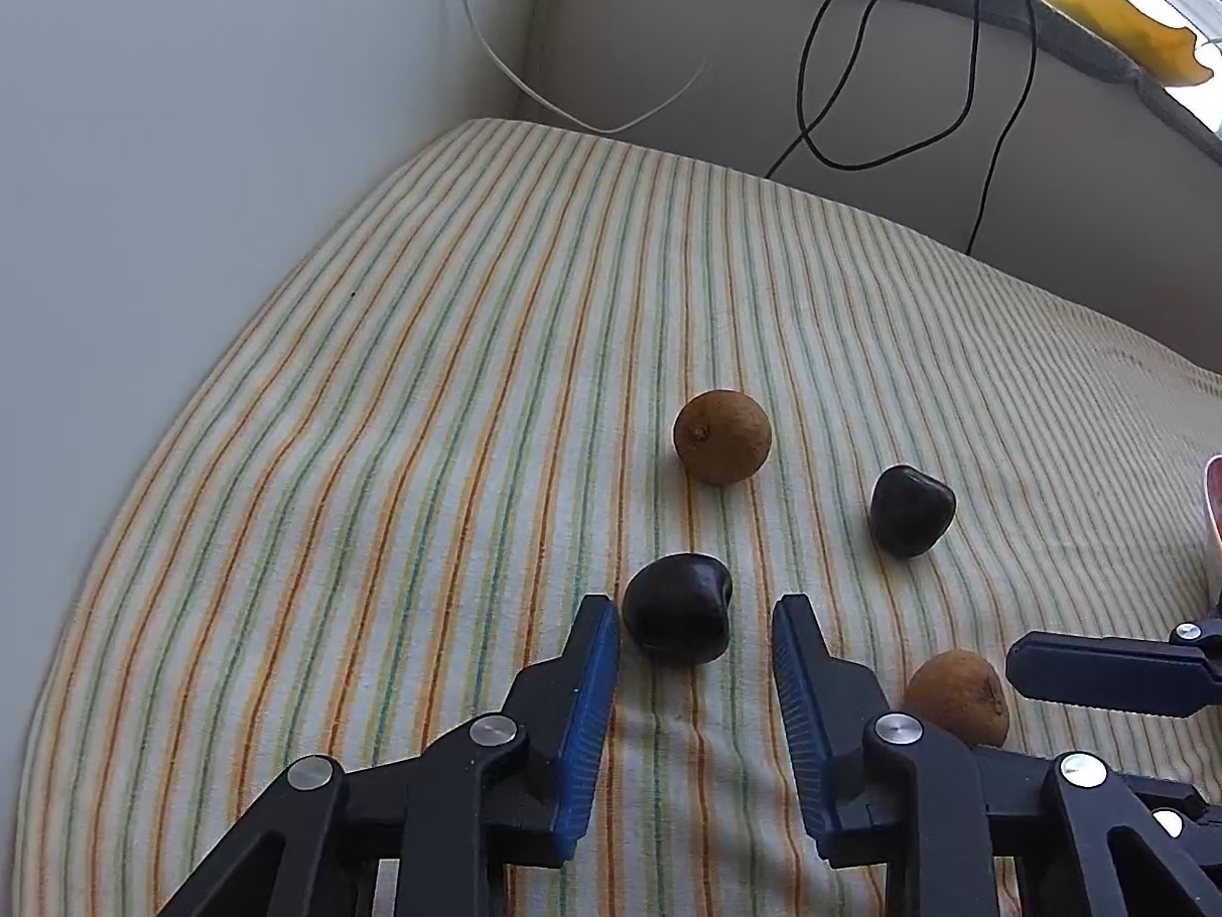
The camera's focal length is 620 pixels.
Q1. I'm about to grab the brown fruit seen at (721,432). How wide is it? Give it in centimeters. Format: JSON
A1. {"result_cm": 2.5}

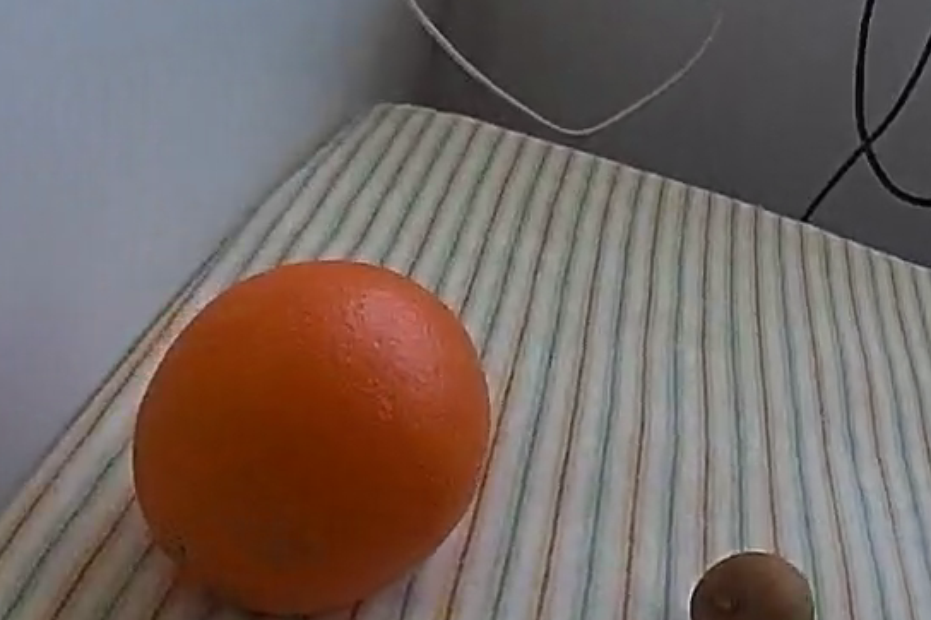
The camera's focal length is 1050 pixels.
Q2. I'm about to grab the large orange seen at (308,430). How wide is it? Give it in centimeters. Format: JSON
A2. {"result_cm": 6.8}

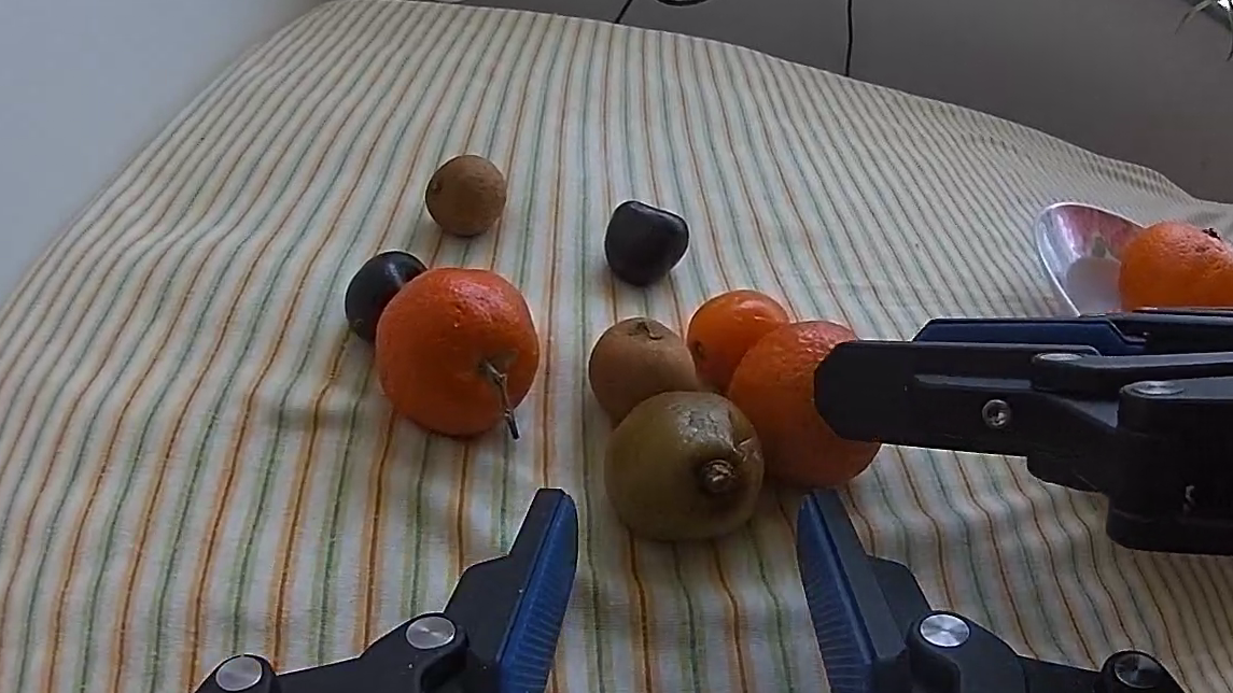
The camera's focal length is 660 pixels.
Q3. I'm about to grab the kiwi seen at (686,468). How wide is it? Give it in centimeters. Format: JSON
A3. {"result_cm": 3.2}

